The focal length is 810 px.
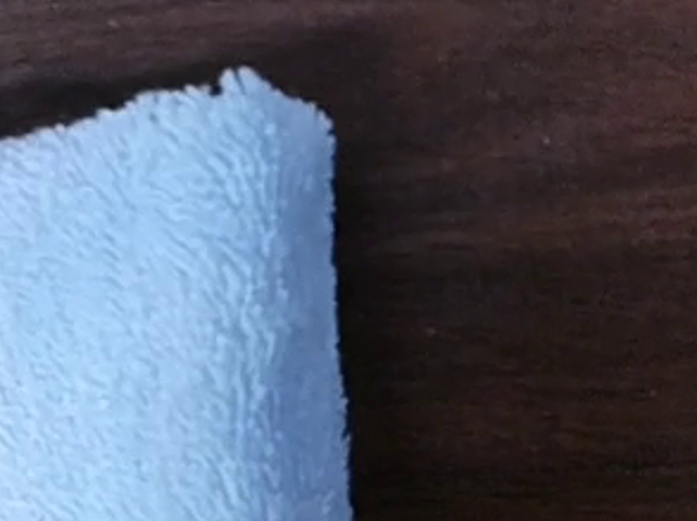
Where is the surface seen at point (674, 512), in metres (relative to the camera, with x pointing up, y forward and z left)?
(-0.033, 0.097, -0.043)

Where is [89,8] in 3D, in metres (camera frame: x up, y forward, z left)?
(0.042, 0.125, 0.043)

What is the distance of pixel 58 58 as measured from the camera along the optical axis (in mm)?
126

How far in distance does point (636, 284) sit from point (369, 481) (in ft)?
0.146

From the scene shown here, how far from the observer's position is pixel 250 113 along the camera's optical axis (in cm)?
10.4

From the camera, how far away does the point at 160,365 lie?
0.105m

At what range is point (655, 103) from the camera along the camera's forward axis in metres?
0.102

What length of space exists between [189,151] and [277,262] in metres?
0.020

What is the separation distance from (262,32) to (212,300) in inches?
1.64

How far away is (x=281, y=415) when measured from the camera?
0.100 metres

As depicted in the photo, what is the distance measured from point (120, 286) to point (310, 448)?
34mm

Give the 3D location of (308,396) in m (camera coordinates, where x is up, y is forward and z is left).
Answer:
(-0.017, 0.103, 0.005)

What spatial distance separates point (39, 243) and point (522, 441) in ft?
0.244

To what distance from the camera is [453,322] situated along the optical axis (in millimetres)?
106

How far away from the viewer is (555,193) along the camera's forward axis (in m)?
0.104

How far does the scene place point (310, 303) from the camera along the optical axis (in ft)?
0.343

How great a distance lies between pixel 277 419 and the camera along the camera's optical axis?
100 mm

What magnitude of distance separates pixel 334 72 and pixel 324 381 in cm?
4.3
